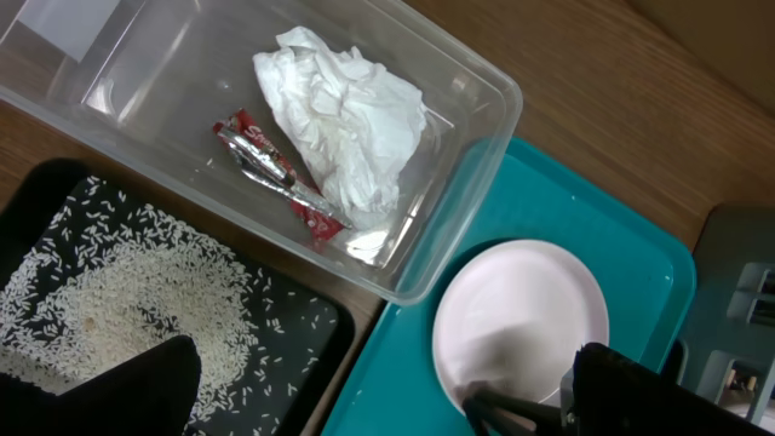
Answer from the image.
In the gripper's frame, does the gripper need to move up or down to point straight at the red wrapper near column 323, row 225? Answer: down
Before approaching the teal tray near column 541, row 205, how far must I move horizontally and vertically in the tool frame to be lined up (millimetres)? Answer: right: 157 mm and down: 93 mm
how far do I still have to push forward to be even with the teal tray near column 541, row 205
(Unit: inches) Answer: 12 in
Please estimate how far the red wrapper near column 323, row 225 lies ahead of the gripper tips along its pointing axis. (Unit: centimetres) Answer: 23 cm
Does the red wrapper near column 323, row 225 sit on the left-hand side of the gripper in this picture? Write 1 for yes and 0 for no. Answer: 1
